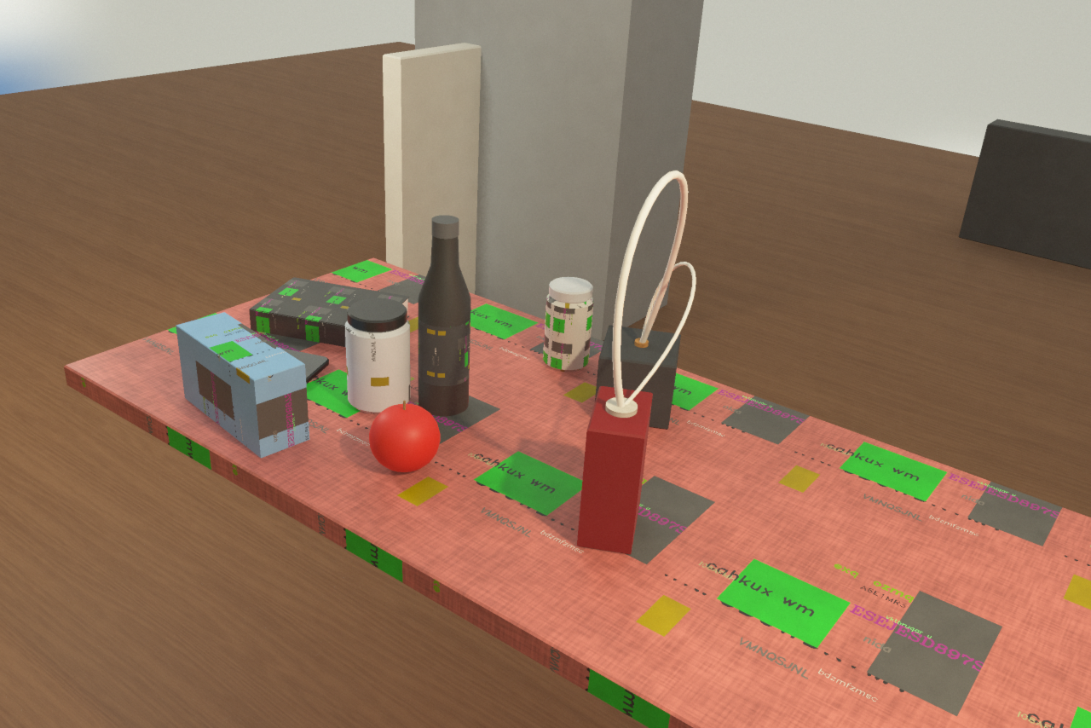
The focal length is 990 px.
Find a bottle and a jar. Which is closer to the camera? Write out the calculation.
Bottle: at (444, 326), depth: about 110.6 cm
Jar: at (568, 324), depth: about 124.0 cm
Depths: 110.6 < 124.0
Answer: bottle
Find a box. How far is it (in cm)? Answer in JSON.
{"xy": [244, 383], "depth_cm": 103.3}
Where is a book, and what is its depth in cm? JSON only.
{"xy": [311, 310], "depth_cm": 132.8}
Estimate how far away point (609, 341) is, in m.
1.171
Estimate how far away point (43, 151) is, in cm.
417.1
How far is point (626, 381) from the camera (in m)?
1.140
